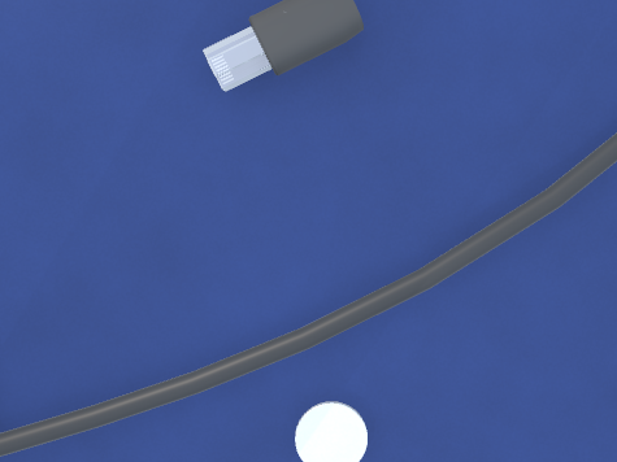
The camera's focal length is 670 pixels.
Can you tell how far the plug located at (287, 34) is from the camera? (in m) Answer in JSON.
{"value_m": 0.18}
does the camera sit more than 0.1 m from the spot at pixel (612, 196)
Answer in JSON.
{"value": true}
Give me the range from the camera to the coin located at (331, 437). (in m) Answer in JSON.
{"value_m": 0.20}
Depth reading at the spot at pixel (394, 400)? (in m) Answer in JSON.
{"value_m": 0.20}
